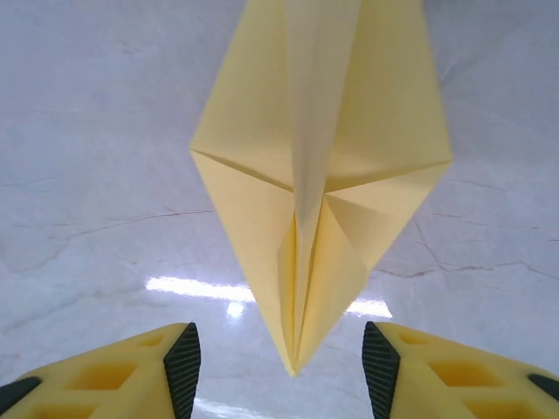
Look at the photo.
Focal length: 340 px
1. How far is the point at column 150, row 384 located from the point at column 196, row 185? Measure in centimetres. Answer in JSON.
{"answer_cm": 12.0}
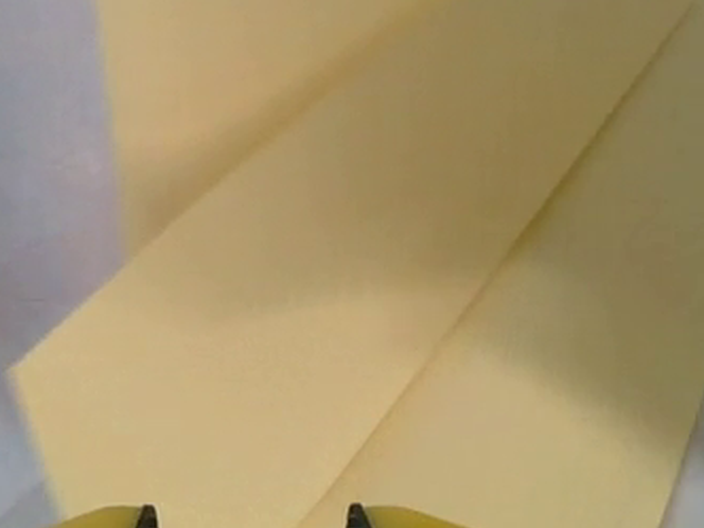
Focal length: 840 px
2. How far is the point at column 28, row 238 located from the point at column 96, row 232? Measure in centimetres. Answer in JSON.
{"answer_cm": 2.6}
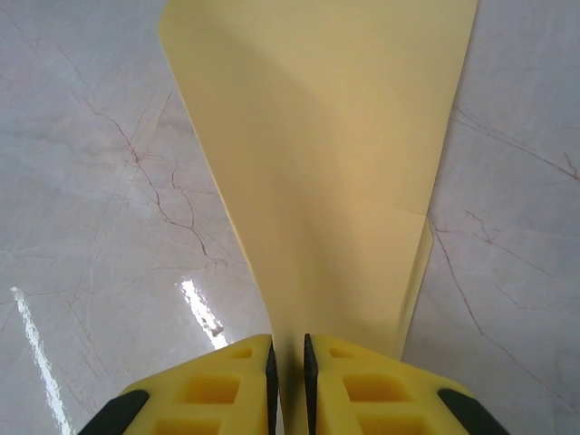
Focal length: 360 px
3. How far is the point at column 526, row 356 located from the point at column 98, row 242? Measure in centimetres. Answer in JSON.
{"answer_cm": 14.7}
